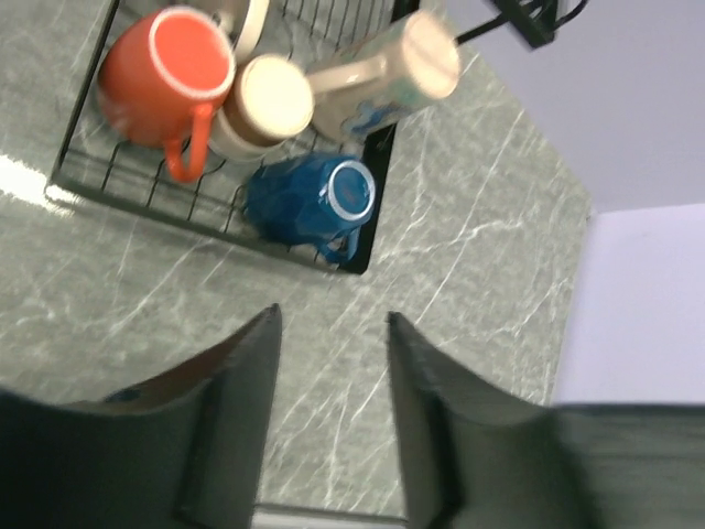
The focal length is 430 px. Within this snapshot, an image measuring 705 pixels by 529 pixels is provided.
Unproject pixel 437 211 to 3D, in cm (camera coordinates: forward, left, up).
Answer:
(63.1, -12.7, 8.2)

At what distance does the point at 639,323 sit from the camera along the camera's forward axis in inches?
33.67

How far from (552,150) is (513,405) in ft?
2.957

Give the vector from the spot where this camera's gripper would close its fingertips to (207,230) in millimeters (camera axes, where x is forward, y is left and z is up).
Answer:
(218, 116, 49)

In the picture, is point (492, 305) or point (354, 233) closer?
point (354, 233)

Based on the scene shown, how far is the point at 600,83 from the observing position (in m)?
0.678

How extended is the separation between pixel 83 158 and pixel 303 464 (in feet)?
1.244

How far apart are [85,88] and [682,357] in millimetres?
983

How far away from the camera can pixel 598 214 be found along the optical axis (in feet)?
3.306

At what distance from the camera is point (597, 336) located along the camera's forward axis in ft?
2.964

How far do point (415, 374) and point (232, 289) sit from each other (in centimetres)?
36.6

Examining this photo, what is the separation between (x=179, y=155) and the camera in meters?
0.350

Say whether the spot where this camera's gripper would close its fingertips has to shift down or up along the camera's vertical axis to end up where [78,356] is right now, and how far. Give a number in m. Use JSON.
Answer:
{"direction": "down", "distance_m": 0.055}

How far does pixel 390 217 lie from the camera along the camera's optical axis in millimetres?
570

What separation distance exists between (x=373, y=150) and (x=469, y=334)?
345mm

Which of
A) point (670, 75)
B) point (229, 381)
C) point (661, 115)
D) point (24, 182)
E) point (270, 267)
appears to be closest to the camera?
point (229, 381)

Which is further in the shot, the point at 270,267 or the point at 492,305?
the point at 492,305

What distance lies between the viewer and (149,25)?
0.876 ft

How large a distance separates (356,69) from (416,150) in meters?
0.245

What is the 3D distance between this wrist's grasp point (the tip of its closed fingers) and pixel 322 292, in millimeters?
353

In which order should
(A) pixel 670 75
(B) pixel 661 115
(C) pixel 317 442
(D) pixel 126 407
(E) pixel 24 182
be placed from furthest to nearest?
1. (B) pixel 661 115
2. (A) pixel 670 75
3. (C) pixel 317 442
4. (E) pixel 24 182
5. (D) pixel 126 407

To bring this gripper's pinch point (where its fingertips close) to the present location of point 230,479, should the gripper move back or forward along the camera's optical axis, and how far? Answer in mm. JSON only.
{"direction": "back", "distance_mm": 55}

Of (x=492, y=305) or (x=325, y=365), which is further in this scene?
(x=492, y=305)

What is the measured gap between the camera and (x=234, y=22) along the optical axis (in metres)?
0.331

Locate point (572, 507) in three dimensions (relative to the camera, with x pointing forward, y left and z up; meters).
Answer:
(0.034, -0.017, -0.019)

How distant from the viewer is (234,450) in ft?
0.313

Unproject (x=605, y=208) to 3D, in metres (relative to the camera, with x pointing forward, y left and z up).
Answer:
(0.987, -0.587, 0.135)
